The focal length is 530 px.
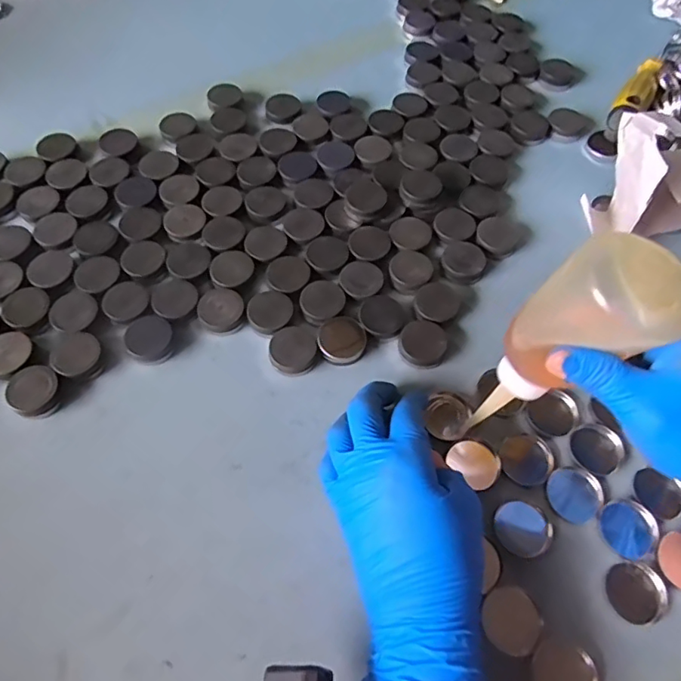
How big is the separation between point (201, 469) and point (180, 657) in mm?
103

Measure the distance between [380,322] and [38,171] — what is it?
314 mm

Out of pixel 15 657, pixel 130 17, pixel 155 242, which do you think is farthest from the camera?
pixel 130 17

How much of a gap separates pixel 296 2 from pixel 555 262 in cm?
45.1

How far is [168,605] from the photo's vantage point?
0.297 metres

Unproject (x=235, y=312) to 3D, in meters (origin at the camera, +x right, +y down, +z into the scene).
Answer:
(-0.075, -0.020, 0.379)

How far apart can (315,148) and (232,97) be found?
0.101 meters

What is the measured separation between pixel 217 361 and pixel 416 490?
17.4cm

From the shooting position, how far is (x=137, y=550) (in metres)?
0.310

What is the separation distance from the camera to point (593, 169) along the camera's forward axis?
48.0 cm

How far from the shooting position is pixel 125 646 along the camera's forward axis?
0.934 feet

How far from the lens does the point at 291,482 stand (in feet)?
1.094

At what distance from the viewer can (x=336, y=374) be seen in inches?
14.55

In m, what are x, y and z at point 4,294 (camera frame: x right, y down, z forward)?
(-0.242, -0.033, 0.382)

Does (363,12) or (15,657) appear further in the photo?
(363,12)

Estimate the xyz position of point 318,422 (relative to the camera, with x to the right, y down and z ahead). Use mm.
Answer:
(-15, 55, 352)

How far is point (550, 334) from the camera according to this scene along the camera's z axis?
246 mm

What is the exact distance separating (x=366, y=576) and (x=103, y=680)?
0.148 m

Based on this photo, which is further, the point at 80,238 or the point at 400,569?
the point at 80,238

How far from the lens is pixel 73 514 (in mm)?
318

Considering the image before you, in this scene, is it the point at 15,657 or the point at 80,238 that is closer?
the point at 15,657

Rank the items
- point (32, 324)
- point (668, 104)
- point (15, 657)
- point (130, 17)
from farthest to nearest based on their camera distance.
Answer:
point (130, 17) > point (668, 104) > point (32, 324) > point (15, 657)

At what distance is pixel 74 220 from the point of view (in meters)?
0.418
